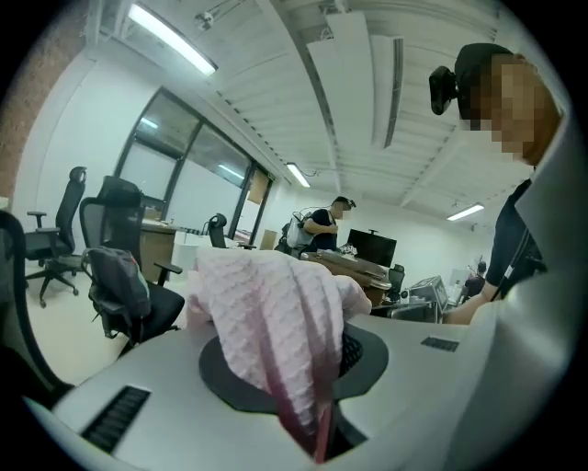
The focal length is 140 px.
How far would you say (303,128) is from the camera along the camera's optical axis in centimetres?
211.1

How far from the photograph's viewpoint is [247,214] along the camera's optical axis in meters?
3.745

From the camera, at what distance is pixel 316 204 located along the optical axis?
14.691 feet

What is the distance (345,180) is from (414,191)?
1804 mm

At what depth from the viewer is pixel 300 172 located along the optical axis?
121.24 inches

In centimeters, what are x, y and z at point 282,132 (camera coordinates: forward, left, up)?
(239.6, 15.7, 196.1)

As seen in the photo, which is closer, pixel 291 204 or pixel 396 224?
pixel 396 224

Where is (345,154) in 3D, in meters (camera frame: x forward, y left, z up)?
(2.482, -1.118, 1.582)

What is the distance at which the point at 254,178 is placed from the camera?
3597 millimetres

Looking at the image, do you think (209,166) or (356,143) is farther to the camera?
(209,166)

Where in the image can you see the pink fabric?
(275, 313)

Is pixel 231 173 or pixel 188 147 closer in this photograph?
pixel 188 147

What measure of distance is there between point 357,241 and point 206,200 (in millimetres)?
3790

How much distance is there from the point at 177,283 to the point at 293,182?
4286 millimetres

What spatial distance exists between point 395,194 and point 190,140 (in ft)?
16.095

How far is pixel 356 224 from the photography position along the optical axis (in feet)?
12.876

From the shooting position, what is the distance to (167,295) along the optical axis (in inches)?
30.05

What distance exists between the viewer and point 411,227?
10.821 ft
